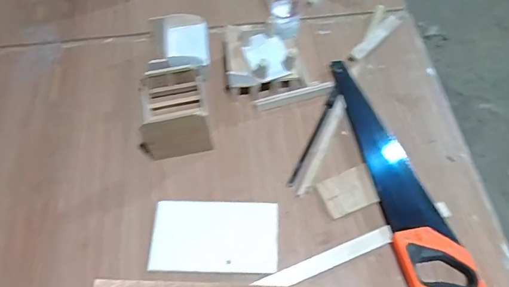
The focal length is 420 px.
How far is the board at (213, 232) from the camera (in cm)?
72.9
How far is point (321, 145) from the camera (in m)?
0.807
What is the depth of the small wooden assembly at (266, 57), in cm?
87.0
